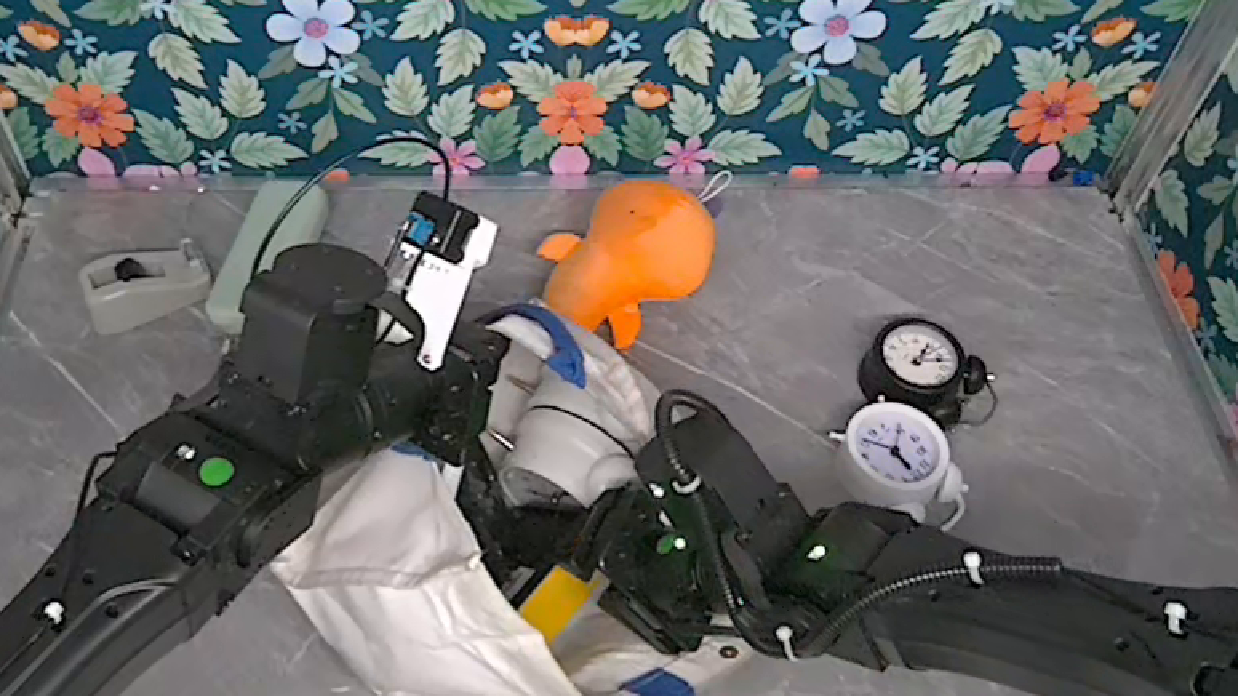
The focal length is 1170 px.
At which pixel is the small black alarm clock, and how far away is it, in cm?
(917, 360), 105.1 cm
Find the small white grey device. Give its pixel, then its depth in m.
(114, 285), 1.096 m
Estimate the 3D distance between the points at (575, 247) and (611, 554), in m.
0.412
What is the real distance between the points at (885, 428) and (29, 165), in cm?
91.7
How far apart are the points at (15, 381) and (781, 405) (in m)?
0.710
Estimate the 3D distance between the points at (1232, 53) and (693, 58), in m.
0.501
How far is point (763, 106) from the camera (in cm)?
119.9
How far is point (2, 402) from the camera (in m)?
1.084
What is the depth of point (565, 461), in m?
0.893
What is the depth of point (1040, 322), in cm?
111.9
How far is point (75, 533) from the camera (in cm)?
51.2
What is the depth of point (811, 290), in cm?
114.6
